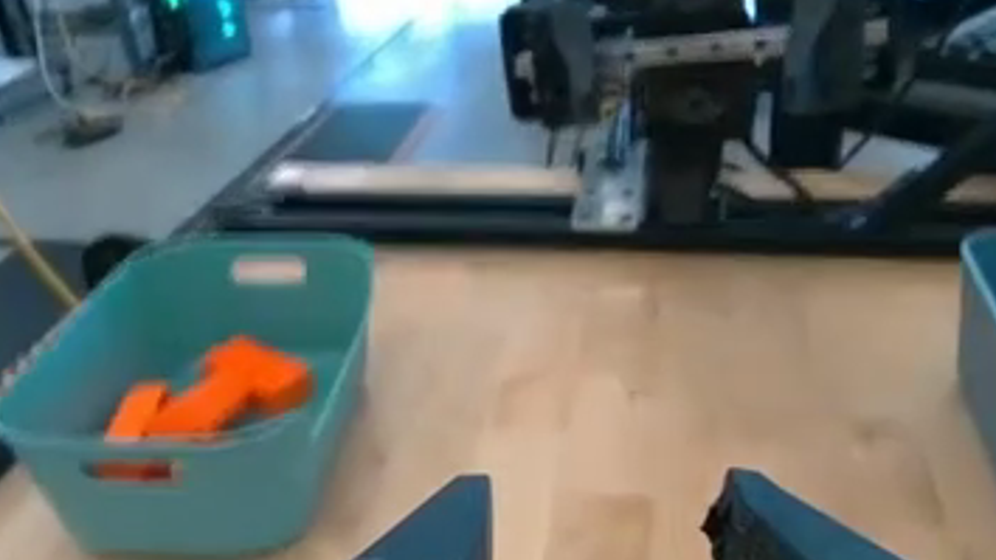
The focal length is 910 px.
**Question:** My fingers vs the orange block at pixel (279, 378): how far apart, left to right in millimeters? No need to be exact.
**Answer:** Left: 145 mm.

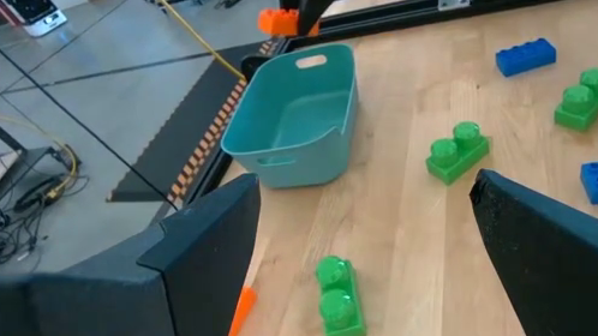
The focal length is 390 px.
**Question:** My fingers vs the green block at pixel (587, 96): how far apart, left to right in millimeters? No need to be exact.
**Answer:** Right: 245 mm.

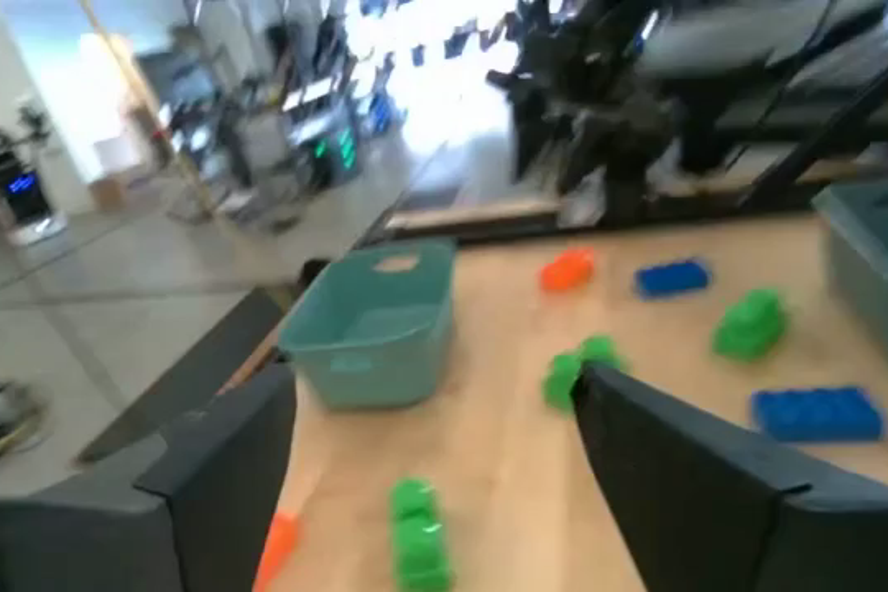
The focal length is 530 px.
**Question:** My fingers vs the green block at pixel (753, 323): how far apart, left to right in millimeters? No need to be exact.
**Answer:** Right: 274 mm.

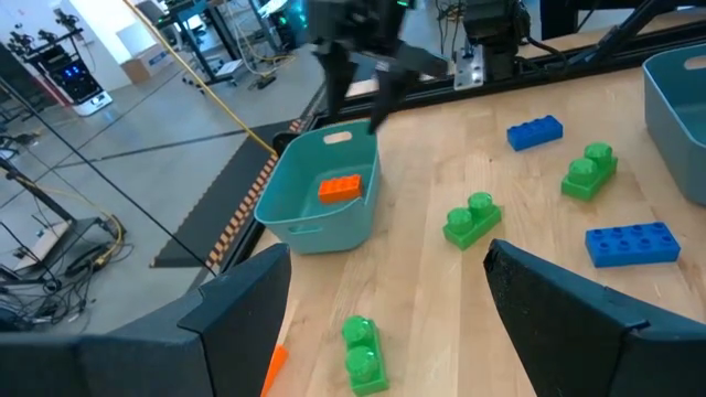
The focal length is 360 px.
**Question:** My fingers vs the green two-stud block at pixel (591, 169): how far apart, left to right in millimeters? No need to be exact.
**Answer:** Right: 244 mm.

